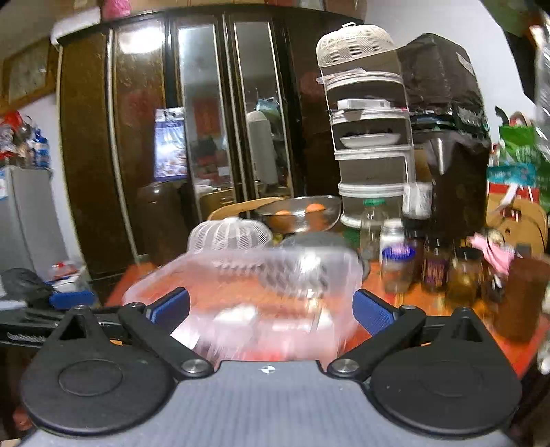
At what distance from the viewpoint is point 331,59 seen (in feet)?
1.88

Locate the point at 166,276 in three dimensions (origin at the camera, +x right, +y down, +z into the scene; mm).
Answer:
(-166, 73, 372)

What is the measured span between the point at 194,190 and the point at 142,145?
1.178 ft

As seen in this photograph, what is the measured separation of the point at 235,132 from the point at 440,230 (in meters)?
1.11

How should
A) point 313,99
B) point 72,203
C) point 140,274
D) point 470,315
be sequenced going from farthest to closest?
point 313,99
point 72,203
point 140,274
point 470,315

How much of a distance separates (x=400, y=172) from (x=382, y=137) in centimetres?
10.4

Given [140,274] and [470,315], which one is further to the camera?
[140,274]

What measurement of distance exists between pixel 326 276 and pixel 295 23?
1.56 m

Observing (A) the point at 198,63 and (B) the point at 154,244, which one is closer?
(B) the point at 154,244

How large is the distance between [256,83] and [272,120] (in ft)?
0.76

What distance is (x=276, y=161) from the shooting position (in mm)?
1387

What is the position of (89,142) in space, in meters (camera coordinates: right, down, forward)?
(-0.936, -0.443, 1.006)

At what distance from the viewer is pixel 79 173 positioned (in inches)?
40.10

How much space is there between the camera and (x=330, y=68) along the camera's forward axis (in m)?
0.59

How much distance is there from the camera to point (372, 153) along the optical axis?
23.84 inches

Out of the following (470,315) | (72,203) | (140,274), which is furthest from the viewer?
(72,203)

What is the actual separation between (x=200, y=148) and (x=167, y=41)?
668 mm

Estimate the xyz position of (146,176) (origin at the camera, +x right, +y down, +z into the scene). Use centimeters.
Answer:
(-63.0, -26.7, 115.1)

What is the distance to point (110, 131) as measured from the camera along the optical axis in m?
1.04

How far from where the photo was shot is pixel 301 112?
4.355ft

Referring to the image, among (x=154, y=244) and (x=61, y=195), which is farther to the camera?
(x=61, y=195)

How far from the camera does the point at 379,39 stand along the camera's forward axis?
489 mm

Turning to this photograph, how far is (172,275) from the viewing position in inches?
15.16
